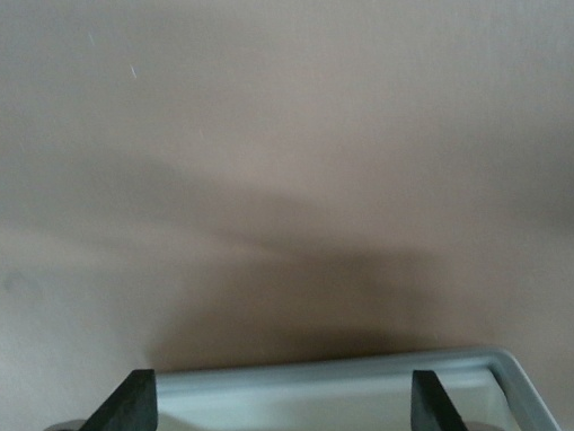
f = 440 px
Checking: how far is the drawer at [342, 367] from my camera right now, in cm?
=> Somewhere near 30.5 centimeters.
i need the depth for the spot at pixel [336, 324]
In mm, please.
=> 300 millimeters.
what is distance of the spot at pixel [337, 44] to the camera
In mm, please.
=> Around 225 millimeters.
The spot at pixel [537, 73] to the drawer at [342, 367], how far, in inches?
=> Close to 8.7 inches.
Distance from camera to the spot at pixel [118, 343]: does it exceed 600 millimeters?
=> Nope
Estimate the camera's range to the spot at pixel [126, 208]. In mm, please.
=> It's roughly 274 millimeters from the lens.
